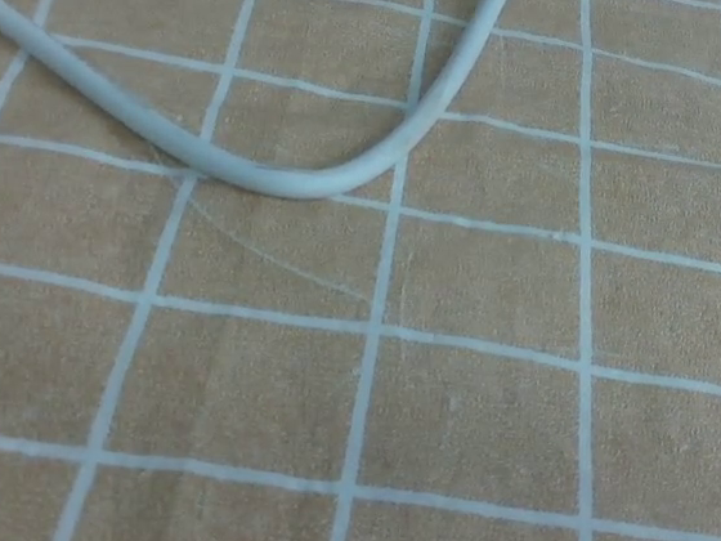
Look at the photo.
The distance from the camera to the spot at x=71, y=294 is 23 cm.
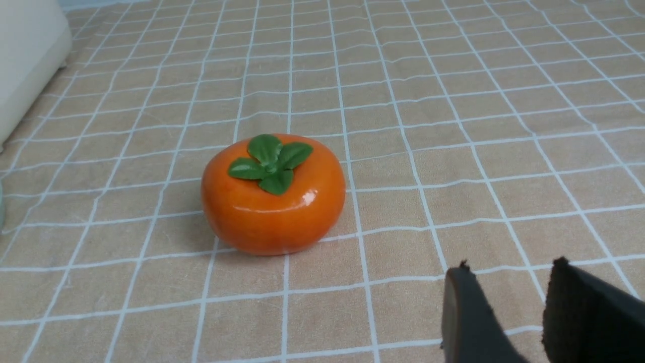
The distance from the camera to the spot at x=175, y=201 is 34 cm.
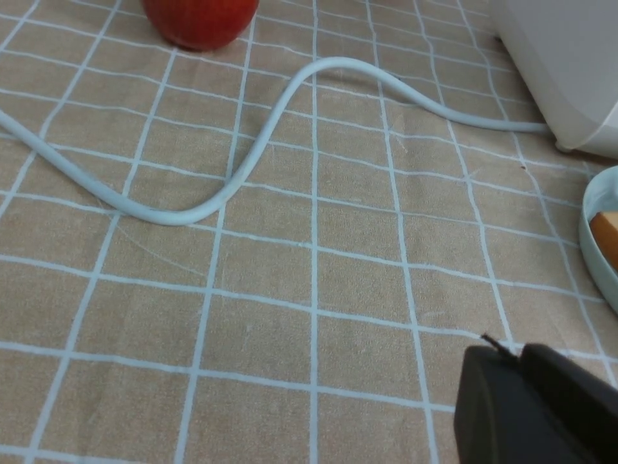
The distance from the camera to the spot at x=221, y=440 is 19 cm.
